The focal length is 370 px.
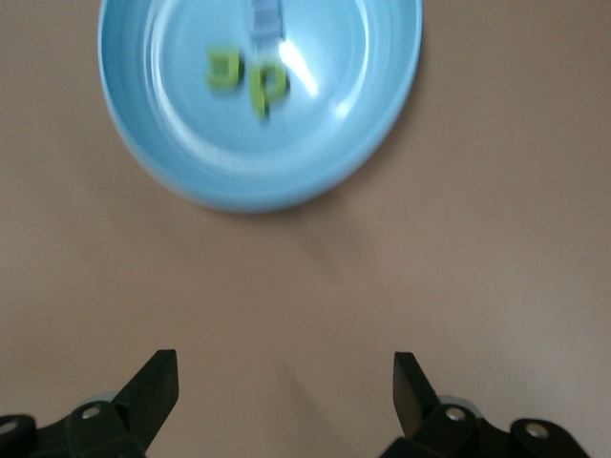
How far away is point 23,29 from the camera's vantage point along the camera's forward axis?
0.270 m

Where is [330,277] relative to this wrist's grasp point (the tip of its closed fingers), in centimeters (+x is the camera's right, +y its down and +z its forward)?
(2.5, -3.4, 7.6)

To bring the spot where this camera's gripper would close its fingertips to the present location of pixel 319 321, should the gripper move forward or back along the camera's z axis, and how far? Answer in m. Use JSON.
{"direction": "forward", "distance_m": 0.079}

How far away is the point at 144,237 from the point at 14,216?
0.368 feet

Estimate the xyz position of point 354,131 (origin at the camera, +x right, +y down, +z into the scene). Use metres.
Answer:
(0.027, -0.059, 0.214)

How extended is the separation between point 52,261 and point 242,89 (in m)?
0.196

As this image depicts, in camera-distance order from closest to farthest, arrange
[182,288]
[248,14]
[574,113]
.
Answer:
[574,113] < [248,14] < [182,288]

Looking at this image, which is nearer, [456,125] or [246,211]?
[456,125]

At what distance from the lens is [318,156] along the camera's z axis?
22.0cm

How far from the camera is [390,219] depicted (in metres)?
0.230

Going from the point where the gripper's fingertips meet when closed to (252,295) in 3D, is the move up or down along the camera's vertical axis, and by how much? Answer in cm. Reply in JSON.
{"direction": "up", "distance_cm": 2.0}

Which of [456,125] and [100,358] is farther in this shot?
[100,358]

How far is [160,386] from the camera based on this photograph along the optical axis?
0.440 feet

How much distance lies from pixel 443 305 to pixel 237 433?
168mm

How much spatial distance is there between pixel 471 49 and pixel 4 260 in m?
0.364

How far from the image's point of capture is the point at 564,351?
21.8 centimetres

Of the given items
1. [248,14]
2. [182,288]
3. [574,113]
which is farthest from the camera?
[182,288]

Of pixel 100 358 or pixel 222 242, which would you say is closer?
pixel 222 242

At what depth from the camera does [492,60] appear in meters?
0.214

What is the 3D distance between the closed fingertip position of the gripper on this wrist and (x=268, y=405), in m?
0.107

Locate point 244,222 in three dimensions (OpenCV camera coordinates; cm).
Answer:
(-4.3, -0.7, 24.8)

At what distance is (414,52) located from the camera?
19.7 centimetres

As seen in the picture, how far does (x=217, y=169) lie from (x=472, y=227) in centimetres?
16.1

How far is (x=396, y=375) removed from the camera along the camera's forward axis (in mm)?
145

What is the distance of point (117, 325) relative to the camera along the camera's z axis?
27.2 cm

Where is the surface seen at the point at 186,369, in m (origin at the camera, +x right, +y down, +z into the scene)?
(-0.087, 0.098, 0.264)

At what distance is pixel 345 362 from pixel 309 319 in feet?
0.119
